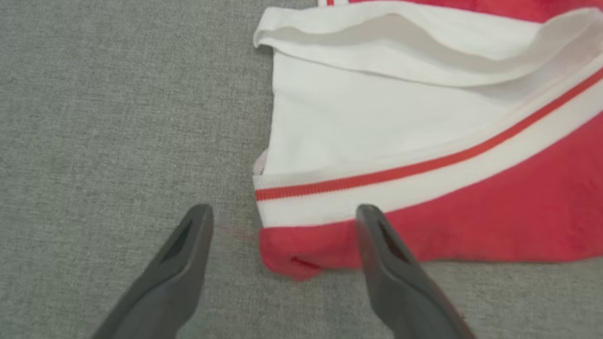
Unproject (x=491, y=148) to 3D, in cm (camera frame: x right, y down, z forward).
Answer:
(7.2, -0.8, 14.1)

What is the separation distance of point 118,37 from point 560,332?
0.716 feet

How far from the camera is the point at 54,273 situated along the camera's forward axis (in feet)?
0.394

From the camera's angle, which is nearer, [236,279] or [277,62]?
[236,279]

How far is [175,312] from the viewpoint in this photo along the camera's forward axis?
0.073m

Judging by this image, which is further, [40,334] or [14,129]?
[14,129]

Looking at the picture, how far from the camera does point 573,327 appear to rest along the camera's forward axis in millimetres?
127

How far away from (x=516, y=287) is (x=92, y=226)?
158 millimetres

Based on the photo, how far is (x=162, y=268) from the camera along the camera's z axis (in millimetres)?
76

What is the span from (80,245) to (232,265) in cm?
5.8

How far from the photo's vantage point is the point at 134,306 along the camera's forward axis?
0.217 ft

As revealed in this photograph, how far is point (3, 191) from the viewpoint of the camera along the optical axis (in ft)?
0.429

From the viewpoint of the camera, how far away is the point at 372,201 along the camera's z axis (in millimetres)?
129

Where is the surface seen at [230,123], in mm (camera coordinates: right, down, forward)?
(-29, -19, 149)

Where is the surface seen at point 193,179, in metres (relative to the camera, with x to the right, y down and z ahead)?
(-0.042, 0.004, 0.138)

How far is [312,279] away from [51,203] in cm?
10.4

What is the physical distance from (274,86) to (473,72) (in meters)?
0.080

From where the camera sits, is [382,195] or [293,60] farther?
[293,60]

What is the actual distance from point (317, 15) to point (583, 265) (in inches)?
5.69

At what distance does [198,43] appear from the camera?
0.545 ft

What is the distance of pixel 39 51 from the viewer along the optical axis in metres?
0.161
